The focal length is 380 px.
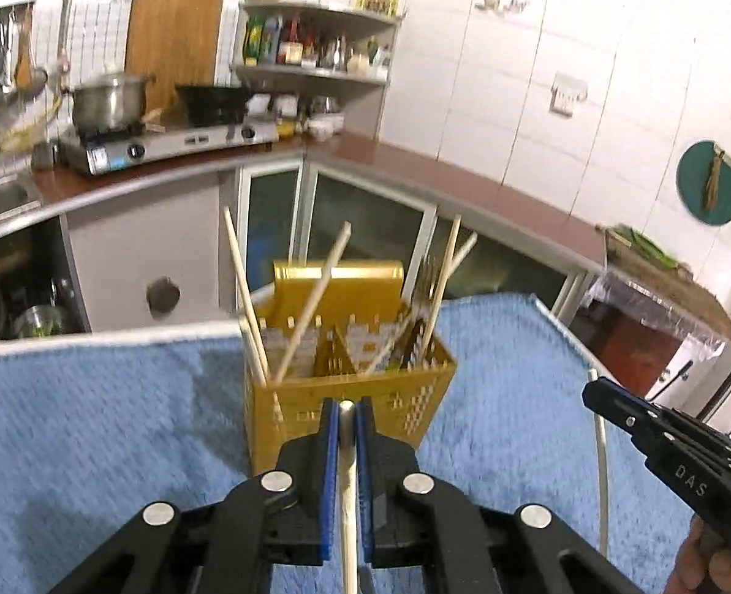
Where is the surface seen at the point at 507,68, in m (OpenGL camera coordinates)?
(0.609, 0.972, -1.316)

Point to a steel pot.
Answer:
(108, 101)

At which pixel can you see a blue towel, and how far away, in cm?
(71,447), 24.8 cm

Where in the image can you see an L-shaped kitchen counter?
(408, 166)

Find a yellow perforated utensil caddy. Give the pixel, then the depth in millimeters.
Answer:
(295, 414), 242 millimeters

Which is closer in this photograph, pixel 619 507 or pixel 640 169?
pixel 619 507

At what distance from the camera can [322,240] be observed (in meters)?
1.50

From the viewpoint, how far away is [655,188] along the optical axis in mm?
1149

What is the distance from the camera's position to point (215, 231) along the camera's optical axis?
1.24 meters

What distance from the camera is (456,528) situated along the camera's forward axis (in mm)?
62

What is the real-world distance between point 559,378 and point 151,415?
1.720 ft

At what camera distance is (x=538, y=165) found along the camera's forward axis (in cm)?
141.8

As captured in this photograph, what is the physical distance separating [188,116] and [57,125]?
1.692 ft

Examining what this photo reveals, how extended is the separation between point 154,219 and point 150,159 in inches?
7.33

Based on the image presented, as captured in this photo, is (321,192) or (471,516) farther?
(321,192)

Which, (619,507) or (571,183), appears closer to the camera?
(619,507)

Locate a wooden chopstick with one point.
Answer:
(351, 588)

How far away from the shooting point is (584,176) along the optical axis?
1.32 m

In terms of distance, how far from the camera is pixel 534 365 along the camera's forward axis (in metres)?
0.51

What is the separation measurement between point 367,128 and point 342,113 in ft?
0.51

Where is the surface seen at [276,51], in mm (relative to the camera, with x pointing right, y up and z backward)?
(-383, 1110, -1409)

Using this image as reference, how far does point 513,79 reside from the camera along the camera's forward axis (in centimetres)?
132.2
